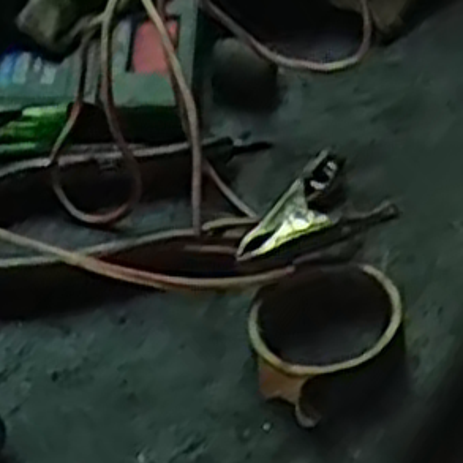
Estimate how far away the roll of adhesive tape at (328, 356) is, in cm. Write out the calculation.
Opposite edges: (313, 267), (313, 428)
True size ≈ 4.5 cm
Size in pixels = 428 − 267 = 161 px
Focal length ≈ 1070 px
Distance from the camera = focal length × true size / size in pixels = 1070 × 4.5 / 161 = 29.9 cm
